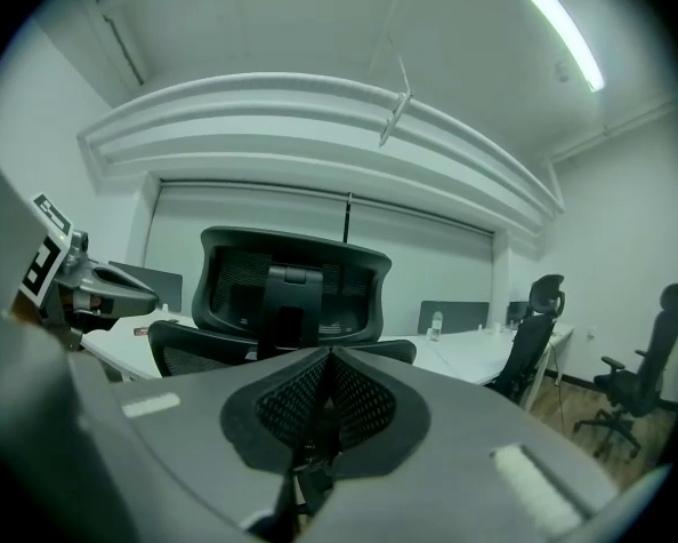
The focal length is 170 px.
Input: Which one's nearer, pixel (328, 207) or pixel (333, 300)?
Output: pixel (333, 300)
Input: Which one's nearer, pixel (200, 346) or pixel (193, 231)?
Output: pixel (200, 346)
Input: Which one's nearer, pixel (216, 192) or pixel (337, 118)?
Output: pixel (337, 118)
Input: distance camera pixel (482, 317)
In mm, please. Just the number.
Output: 1194
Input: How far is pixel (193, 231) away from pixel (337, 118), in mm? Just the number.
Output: 1302
